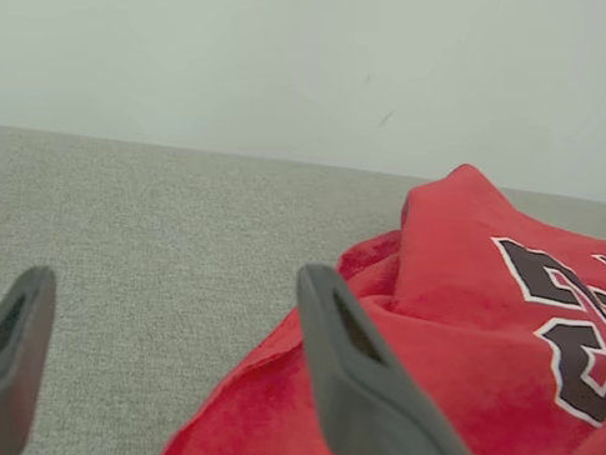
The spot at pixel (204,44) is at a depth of 54.9 centimeters.
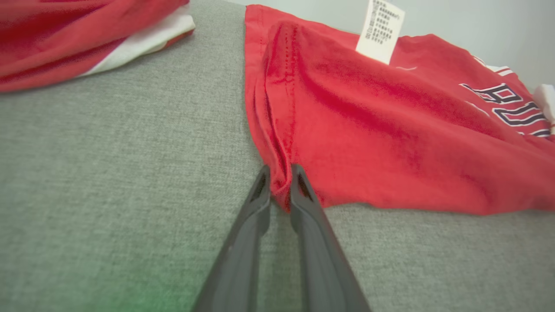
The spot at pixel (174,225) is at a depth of 7.9 centimeters.
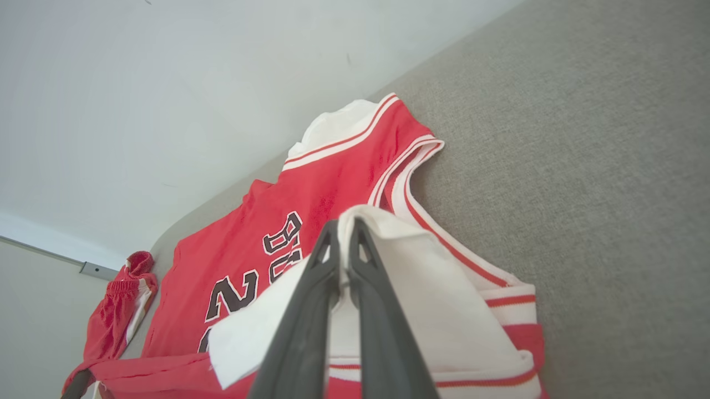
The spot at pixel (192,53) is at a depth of 42.0 centimeters.
